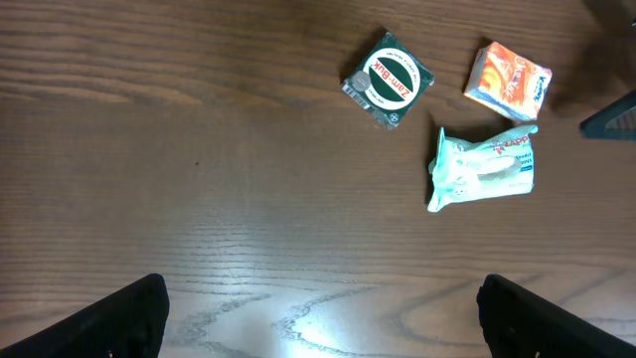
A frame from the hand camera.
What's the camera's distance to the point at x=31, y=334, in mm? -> About 285 mm
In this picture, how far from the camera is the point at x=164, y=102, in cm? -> About 29.1 cm
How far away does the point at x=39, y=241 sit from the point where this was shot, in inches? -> About 11.1 in
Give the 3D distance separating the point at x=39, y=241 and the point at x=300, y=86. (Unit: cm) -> About 27.2 cm
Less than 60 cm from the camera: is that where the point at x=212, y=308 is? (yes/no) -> Yes
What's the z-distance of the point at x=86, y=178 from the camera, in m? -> About 0.285 m
